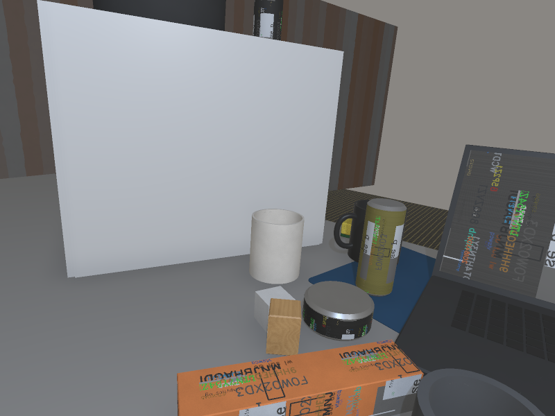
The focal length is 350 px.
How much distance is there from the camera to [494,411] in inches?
11.11

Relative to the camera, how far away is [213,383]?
0.271m

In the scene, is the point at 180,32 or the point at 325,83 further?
the point at 325,83

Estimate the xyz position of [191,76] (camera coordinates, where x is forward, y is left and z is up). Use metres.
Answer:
(0.486, 0.121, 0.184)

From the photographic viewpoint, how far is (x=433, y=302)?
0.468 meters

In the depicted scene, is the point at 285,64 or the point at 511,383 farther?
the point at 285,64

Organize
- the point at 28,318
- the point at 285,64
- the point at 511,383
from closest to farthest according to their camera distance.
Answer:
the point at 511,383 < the point at 28,318 < the point at 285,64

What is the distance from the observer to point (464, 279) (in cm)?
52.8

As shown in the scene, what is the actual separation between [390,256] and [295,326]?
190mm

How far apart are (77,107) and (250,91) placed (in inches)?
9.33

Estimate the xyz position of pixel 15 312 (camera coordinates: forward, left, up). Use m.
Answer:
(0.406, 0.307, -0.122)

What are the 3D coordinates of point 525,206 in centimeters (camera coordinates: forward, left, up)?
(50.6, -36.2, 0.2)

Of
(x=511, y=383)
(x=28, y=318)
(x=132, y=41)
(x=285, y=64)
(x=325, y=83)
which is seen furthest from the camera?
(x=325, y=83)

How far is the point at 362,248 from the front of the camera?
49.6cm

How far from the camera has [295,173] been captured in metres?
0.608

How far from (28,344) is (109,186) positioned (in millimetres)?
211

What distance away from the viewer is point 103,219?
48.7 centimetres

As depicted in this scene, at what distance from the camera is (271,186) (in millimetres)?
593

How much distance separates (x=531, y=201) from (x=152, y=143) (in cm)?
55.1

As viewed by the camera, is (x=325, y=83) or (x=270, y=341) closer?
(x=270, y=341)

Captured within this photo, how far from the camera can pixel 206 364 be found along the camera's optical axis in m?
0.347

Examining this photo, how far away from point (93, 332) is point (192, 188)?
23.6 centimetres

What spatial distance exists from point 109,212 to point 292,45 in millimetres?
371
